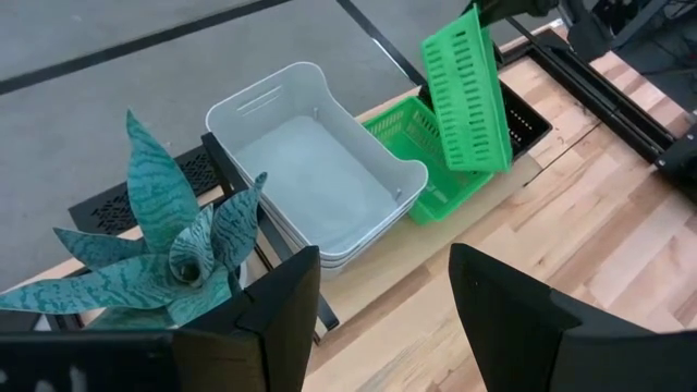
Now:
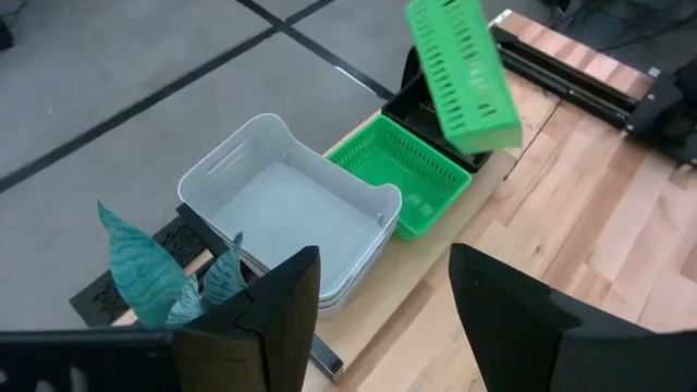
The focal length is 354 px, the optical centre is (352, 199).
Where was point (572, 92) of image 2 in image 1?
[612, 114]
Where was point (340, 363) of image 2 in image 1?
[336, 322]
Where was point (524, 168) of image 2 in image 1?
[546, 179]
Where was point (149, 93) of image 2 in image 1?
[181, 22]
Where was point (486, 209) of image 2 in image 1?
[499, 211]
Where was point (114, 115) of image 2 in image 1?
[142, 37]
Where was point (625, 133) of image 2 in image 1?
[655, 167]
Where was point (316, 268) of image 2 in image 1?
on the gripper
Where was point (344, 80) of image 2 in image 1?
[378, 53]
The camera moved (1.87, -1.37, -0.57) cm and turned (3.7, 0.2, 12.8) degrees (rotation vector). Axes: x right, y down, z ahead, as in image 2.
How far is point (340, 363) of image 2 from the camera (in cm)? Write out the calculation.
Same point in image 1: (336, 322)
Lens distortion: small
With the camera's turn undone = (336, 322) rotated by (-3.7, -0.2, -12.8) degrees = (365, 349)
Parallax in x = 365 - 340 = 25 px
Pixels from centre = 365 - 352 = 13 px
Depth = (focal length × move right - pixels from centre × move ahead) / parallax = (354 × 1.87 - 13 × (-0.57)) / 25 = (661.98 - (-7.41)) / 25 = 669.39 / 25 = 26.8 cm
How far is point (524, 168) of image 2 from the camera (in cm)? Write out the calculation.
Same point in image 1: (546, 179)
Lens distortion: small
With the camera's turn undone = (546, 179) rotated by (-3.7, -0.2, -12.8) degrees = (537, 160)
Parallax in x = 537 - 524 = 13 px
Pixels from centre = 537 - 352 = 185 px
Depth = (focal length × move right - pixels from centre × move ahead) / parallax = (354 × 1.87 - 185 × (-0.57)) / 13 = (661.98 - (-105.45)) / 13 = 767.43 / 13 = 59.0 cm
